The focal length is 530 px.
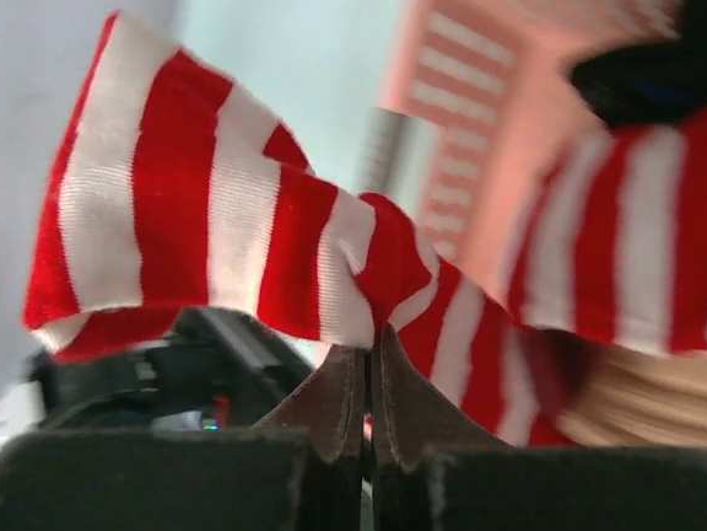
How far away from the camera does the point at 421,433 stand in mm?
73

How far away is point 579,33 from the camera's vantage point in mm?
242

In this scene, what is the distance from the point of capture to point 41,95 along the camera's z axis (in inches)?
23.45

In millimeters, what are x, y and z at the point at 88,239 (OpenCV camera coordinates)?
(-52, -5, 107)

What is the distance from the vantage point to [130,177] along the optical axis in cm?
10.9

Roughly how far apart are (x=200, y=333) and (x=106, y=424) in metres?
0.130

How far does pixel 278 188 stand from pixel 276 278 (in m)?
0.019

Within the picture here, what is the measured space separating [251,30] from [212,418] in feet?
1.152

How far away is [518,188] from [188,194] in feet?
0.672

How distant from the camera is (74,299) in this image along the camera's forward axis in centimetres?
10.6

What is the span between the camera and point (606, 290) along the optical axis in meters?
0.161

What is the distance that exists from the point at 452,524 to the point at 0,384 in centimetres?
83.8

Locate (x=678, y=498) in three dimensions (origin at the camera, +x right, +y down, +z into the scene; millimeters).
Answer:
(19, 14, 30)

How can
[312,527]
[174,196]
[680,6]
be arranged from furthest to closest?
[680,6], [174,196], [312,527]

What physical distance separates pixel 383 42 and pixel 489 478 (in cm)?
36.6

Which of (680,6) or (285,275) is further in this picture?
(680,6)

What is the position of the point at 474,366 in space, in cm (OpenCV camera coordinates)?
(3.8, 3.2, 16.6)

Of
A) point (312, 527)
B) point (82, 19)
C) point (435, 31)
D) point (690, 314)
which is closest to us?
point (312, 527)

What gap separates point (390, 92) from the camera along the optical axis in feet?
0.775

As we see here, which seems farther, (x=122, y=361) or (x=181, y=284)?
(x=122, y=361)

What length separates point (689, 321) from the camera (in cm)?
14.6

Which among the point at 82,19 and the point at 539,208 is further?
the point at 82,19

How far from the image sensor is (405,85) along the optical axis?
0.234 meters
